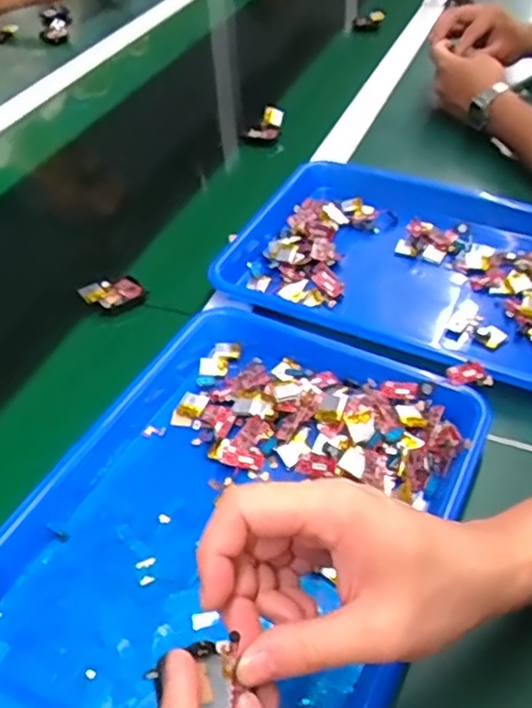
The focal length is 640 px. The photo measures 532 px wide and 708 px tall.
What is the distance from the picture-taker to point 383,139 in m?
0.858

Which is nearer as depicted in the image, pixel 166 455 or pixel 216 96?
pixel 166 455

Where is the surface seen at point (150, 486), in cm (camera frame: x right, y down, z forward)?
(-8.0, 9.2, 44.6)

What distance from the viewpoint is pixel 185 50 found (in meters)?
1.362

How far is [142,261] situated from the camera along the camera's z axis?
1584mm

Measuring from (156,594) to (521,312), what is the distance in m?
0.377

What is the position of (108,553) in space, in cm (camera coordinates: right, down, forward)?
(-10.0, 12.6, 40.6)

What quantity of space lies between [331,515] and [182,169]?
54.13 inches

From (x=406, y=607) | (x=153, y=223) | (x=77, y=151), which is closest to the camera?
(x=406, y=607)

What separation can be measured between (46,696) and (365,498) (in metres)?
0.222

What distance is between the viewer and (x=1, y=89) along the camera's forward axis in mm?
946

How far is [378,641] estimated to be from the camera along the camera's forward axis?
0.795 ft

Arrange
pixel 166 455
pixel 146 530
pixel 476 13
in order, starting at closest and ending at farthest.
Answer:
pixel 146 530 < pixel 166 455 < pixel 476 13

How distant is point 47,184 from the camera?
1.451 m

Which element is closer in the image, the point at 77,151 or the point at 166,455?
the point at 166,455

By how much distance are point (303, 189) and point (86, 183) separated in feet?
2.856

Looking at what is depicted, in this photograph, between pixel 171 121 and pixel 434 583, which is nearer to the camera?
pixel 434 583

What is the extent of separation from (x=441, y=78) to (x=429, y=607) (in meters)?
0.709

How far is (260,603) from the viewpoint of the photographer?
10.83 inches

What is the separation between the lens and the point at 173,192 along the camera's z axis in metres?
1.537

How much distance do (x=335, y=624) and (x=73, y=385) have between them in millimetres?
419

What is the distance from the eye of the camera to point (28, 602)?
1.261 ft

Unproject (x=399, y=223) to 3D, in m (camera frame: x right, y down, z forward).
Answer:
(0.135, -0.131, 0.656)
